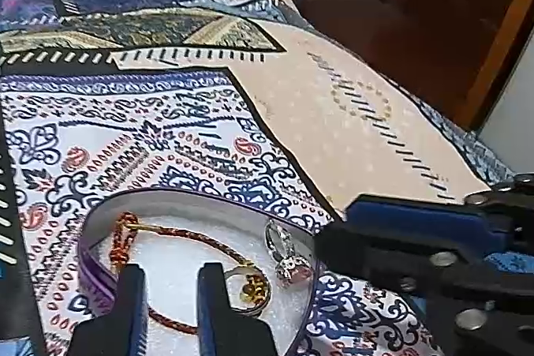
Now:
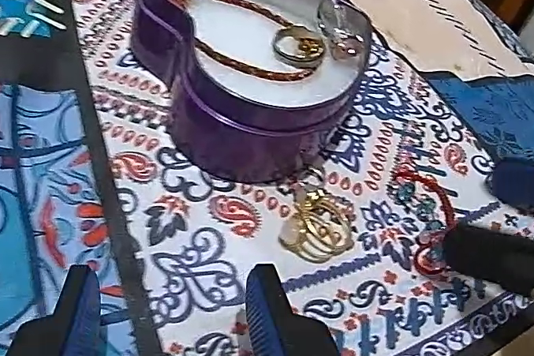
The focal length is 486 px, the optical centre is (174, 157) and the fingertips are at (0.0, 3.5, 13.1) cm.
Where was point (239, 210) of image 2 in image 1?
out of view
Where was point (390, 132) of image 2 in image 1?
[339, 353]
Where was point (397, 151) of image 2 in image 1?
out of view
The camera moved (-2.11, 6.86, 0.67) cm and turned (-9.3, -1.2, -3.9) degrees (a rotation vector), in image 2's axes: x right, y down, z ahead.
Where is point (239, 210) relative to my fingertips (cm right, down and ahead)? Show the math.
In image 1: out of view, so can't triangulate
Depth ≈ 16.1 cm
Right of the camera = (x - centre x) * depth / focal length = (239 - 174) * 16.1 / 486 = 2.2 cm
Down from the camera = (y - centre y) * depth / focal length = (210 - 157) * 16.1 / 486 = 1.8 cm
Offset = (right, down, depth) - fingertips = (2.2, 1.8, 16.1) - (0.0, 3.5, 13.1) = (2.2, -1.7, 3.0) cm
Between the fingers? no
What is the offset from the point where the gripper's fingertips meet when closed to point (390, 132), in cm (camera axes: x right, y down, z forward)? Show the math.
In image 1: (339, 353)
Lens distortion: too large to triangulate
Depth ≈ 19.3 cm
Right of the camera ≈ 9.2 cm
Down from the camera ≈ -1.1 cm
Offset = (right, down, depth) - fingertips = (9.2, -1.1, 19.3) - (0.0, 3.5, 13.1) = (9.2, -4.6, 6.2) cm
Between the fingers? no
